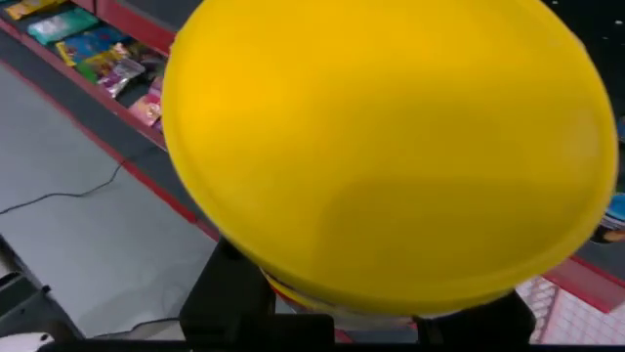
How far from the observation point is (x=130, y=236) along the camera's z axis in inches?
51.02

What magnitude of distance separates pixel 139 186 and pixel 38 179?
46.6 cm

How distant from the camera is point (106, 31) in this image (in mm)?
1177

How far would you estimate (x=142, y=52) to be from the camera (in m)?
1.158

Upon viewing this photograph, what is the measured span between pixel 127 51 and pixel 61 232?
0.782 metres

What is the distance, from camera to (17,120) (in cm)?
161.2

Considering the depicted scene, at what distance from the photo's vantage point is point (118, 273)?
122.1 centimetres

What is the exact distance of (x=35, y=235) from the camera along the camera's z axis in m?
1.309

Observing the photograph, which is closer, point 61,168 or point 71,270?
point 71,270

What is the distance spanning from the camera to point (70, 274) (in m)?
1.228

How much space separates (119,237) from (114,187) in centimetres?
24.7

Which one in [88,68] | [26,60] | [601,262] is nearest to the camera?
[601,262]

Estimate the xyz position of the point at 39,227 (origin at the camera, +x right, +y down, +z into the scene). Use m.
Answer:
(-1.114, 0.205, 1.326)

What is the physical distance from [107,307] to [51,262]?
32.1 cm

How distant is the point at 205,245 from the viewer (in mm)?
1267

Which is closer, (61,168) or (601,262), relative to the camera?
(601,262)

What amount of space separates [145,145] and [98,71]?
400mm

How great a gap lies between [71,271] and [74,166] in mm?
502

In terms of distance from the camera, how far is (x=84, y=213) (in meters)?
1.355

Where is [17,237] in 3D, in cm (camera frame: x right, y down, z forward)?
(-118.2, 24.0, 130.3)

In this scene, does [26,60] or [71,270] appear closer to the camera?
[71,270]

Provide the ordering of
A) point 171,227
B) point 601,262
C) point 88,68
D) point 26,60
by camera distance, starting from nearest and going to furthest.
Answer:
1. point 601,262
2. point 88,68
3. point 171,227
4. point 26,60

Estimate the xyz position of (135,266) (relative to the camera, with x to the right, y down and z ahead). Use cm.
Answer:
(-67.1, 34.0, 123.2)
